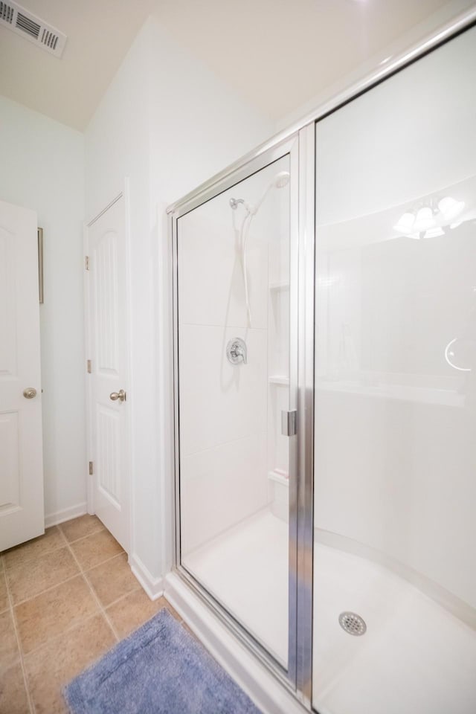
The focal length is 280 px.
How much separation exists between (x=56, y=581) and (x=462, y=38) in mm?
2468

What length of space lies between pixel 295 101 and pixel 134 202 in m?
1.25

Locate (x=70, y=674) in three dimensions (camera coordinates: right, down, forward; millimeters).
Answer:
(-595, 1127, 1002)

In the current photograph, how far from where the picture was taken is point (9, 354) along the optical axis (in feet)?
5.27

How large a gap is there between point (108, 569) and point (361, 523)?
134cm

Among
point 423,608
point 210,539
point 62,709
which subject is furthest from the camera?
point 210,539

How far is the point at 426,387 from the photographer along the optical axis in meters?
1.26

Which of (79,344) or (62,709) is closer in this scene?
(62,709)

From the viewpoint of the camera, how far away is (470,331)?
1.19 meters

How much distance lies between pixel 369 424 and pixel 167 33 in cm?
210

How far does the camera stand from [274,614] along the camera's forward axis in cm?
113

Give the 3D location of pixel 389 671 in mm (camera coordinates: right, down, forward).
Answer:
(512, 1066, 956)

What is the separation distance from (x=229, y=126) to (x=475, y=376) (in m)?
1.80

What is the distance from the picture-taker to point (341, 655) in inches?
38.9

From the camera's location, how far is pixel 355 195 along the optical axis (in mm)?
1447

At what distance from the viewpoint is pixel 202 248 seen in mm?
1428

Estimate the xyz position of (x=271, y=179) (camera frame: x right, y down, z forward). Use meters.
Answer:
(0.13, -0.71, 1.12)

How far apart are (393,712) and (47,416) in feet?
6.93

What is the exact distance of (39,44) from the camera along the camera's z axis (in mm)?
1337

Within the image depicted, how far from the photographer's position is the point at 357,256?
146cm

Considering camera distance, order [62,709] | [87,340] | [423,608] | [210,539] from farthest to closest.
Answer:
[87,340] → [210,539] → [423,608] → [62,709]

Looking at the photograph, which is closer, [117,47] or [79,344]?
[117,47]

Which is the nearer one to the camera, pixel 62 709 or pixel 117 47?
pixel 62 709
